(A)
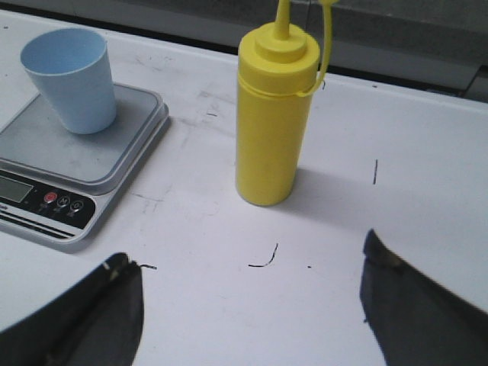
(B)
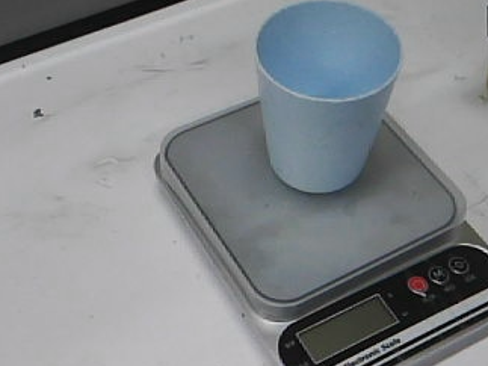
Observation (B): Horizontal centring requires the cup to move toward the left.
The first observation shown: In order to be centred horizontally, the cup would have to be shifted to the right.
